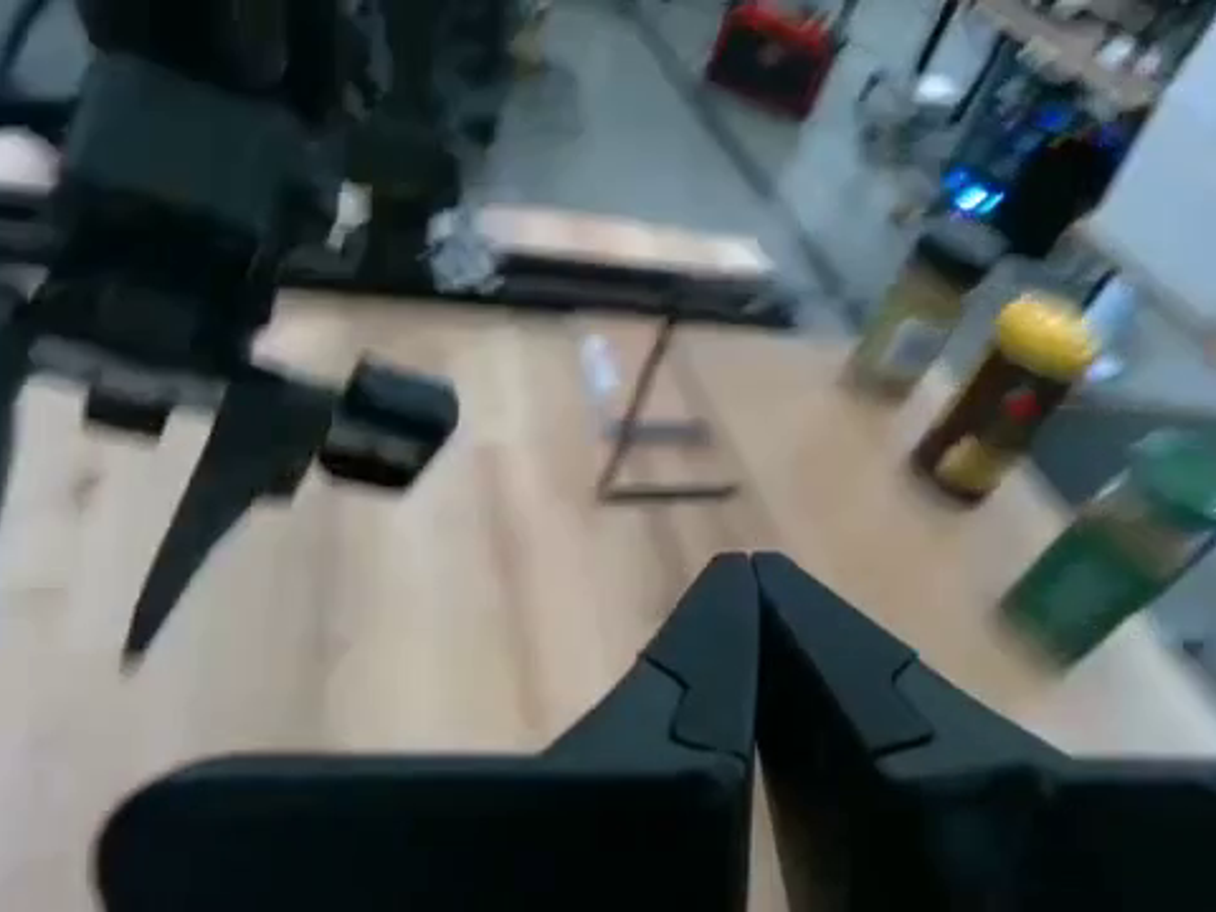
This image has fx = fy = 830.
* **the green jar at x=1169, y=505 real width:** 0.047 meters
* **the green jar at x=1169, y=505 measured length:** 0.112 meters
* **the green jar at x=1169, y=505 depth estimate:** 0.327 meters
